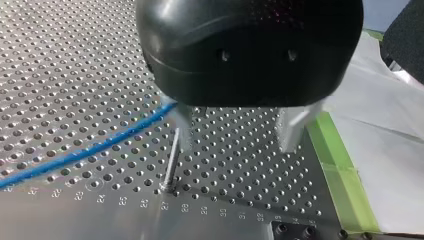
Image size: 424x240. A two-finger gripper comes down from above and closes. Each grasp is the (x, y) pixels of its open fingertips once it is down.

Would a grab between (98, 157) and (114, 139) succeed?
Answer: No

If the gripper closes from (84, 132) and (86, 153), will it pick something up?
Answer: No

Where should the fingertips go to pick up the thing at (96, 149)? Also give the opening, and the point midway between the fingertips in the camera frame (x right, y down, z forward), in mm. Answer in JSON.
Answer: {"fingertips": [[98, 139], [114, 157]], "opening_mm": 30, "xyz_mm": [-118, 20, 328]}

